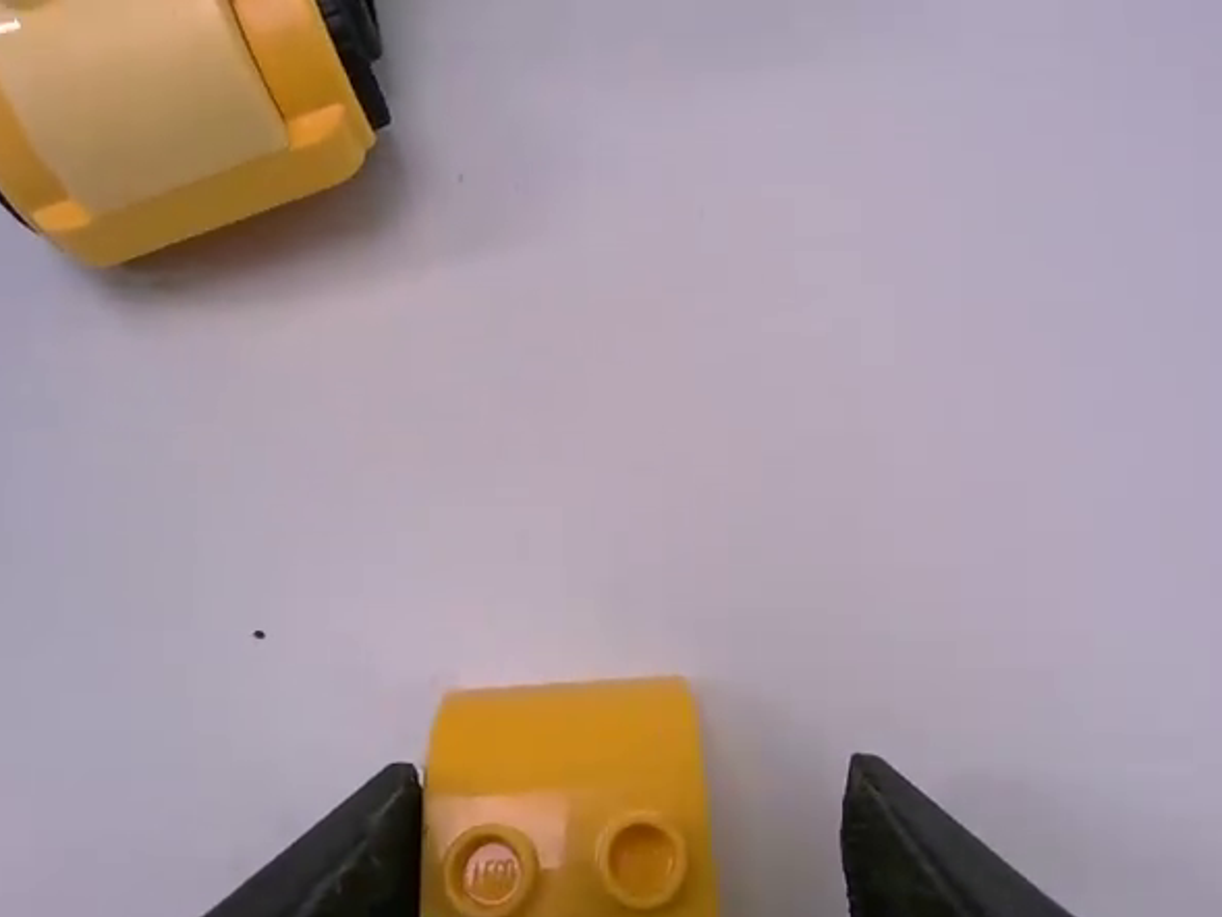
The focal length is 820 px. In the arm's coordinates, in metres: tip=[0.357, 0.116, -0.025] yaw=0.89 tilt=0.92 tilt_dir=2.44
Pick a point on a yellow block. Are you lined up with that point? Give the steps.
Yellow block: at (567, 758)
Spot straight below the gripper: (637, 805)
Error right in the image ≈ -0.008 m
Error up in the image ≈ 0.004 m
Image right, in the arm's axes = (cos(yaw), sin(yaw)) = (cos(0.89), sin(0.89)) = (0.629, 0.777)
Image up, in the arm's axes = (-sin(yaw), cos(yaw)) = (-0.777, 0.629)
Move = error right × image right + error up × image up = -0.008 × (0.629, 0.777) + 0.004 × (-0.777, 0.629) = (-0.008, -0.004) m
New position = tip + move = (0.357, 0.116) + (-0.008, -0.004) = (0.349, 0.112) m
Length of the move = √((-0.008)² + (-0.004)²) = 0.009 m
Lined up (within 0.02 m)? 0.009 < 0.02, so yes
